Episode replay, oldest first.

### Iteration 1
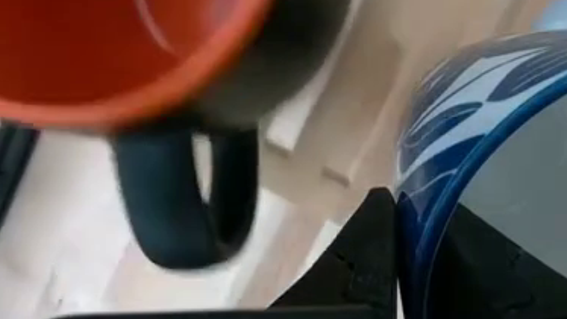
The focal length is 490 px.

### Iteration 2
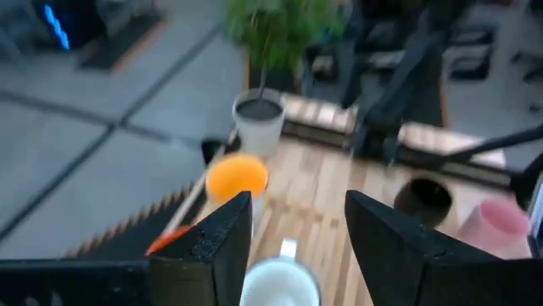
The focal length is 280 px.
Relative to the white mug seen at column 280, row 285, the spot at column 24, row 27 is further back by 2614mm.
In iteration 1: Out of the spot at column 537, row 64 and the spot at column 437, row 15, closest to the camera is the spot at column 537, row 64.
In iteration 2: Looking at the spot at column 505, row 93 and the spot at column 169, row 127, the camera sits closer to the spot at column 169, row 127.
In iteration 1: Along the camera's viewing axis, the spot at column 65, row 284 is 310mm out.
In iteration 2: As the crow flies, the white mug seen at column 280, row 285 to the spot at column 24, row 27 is 4014mm.
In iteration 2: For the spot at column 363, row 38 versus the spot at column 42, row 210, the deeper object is the spot at column 42, row 210.
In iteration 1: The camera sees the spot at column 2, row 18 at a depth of 121mm.
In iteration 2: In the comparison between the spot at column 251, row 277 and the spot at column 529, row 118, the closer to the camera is the spot at column 251, row 277.
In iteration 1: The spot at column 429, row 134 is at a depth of 104mm.
